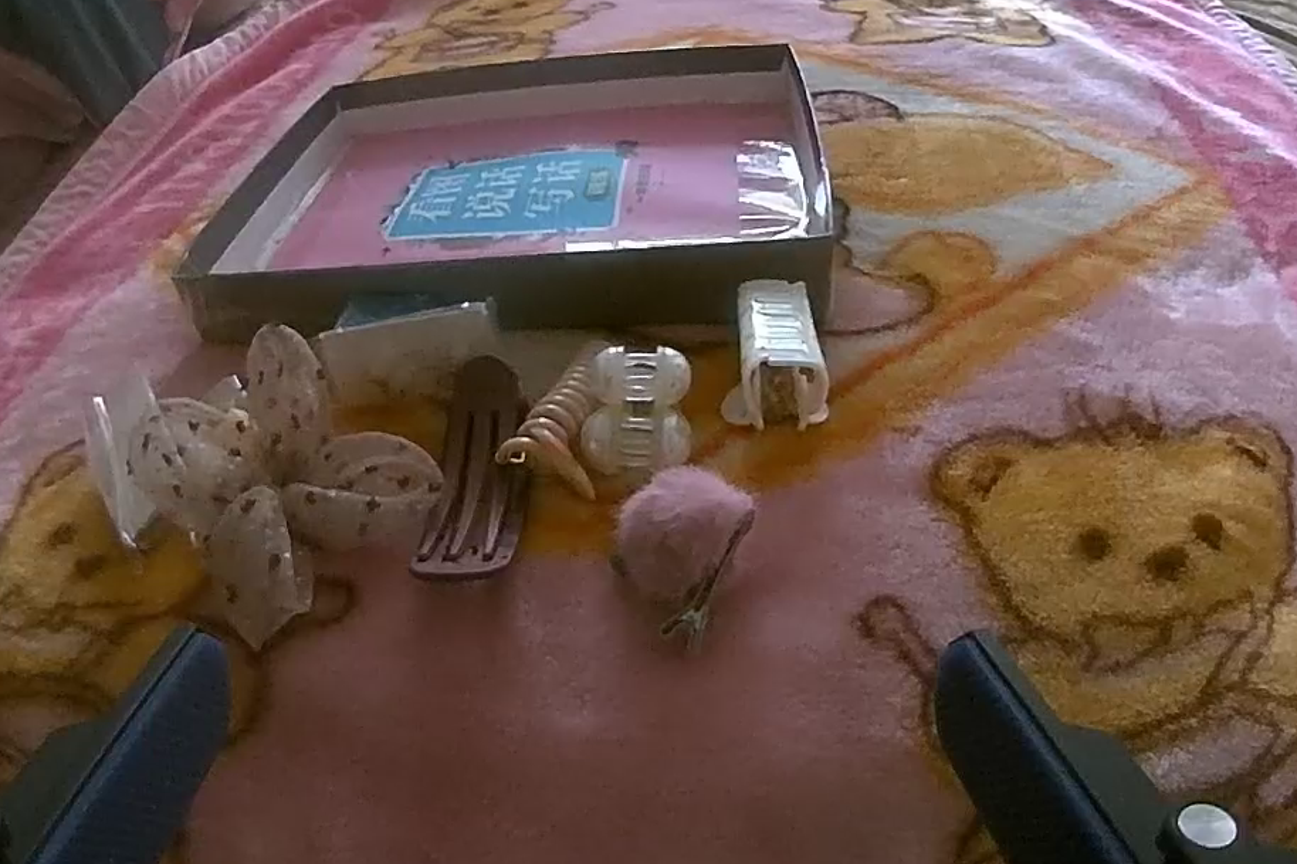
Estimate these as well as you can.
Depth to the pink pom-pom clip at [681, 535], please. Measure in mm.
240 millimetres from the camera.
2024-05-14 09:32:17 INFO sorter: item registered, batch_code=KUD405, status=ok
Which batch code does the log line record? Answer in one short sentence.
The batch code is KUD405.
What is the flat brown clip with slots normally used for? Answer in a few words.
Holding hair in place.
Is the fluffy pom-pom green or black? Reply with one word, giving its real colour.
Pink
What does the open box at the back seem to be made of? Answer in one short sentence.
It seems to be made of cardboard.
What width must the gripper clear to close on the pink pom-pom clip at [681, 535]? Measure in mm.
About 36 millimetres.
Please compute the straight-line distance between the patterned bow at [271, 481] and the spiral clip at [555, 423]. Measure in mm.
It comes to 100 millimetres.
